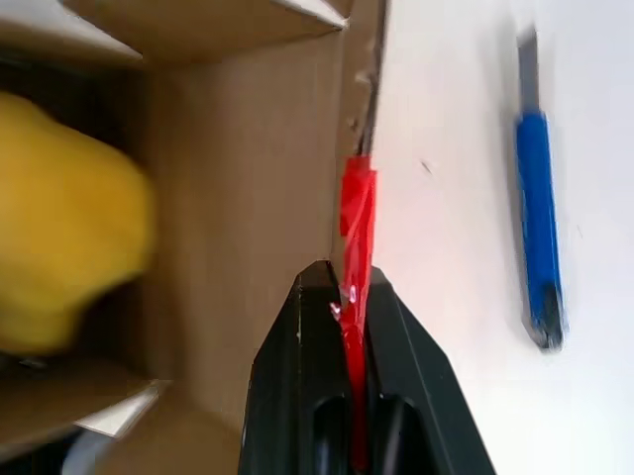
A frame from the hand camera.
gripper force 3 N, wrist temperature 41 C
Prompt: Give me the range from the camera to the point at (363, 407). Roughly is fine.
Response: 0.06 metres

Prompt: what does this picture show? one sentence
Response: A close-up from a gripper camera at the edge of an open cardboard box, with a blue cutter lying on the white surface beside it.

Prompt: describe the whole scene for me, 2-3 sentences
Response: An open cardboard box fills the left side, with a blurry yellow object inside it. A blue cutter with its blade out lies on a white surface to the right. Black gripper fingers come in from the bottom, right at the box edge, with a strip of red tape or similar material there.

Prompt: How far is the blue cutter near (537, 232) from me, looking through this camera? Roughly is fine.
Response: 0.18 metres

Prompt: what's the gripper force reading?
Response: 3 N

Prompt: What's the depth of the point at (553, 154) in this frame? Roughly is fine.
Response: 0.18 metres

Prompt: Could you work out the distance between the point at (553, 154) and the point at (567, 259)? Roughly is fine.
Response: 0.05 metres

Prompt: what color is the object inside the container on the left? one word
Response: Yellow

